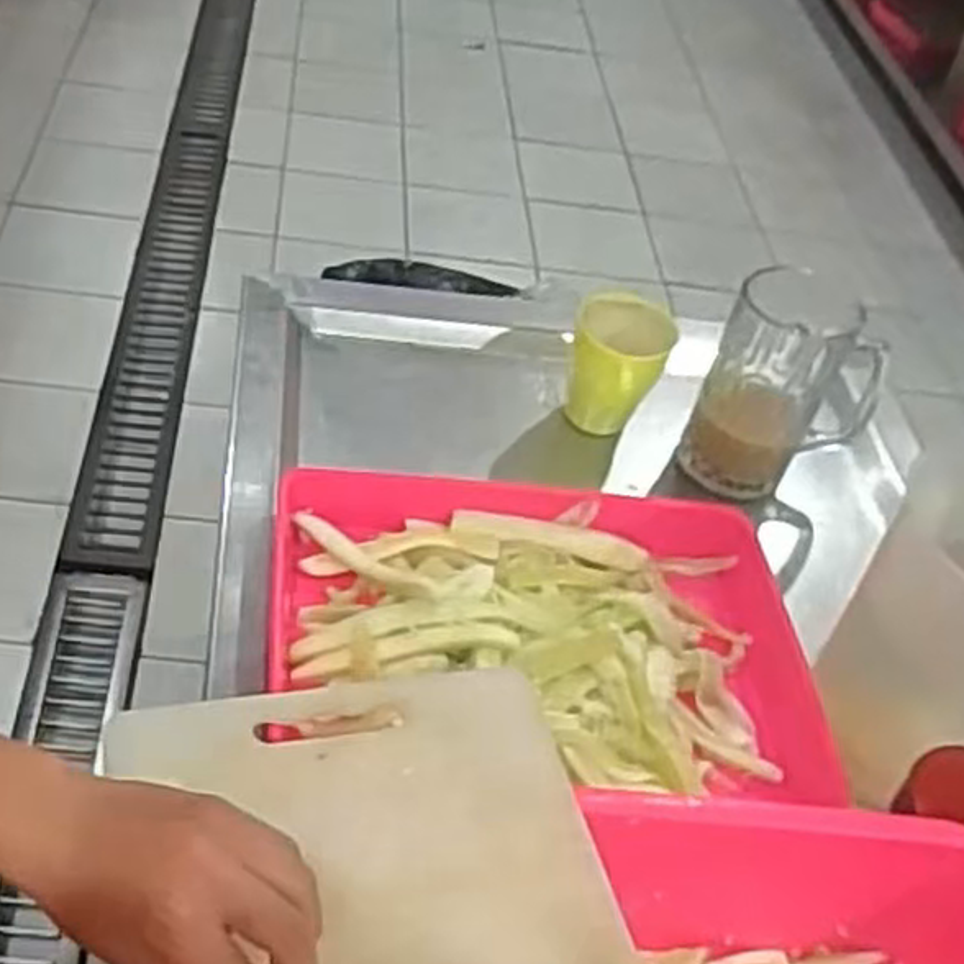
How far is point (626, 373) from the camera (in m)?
0.945
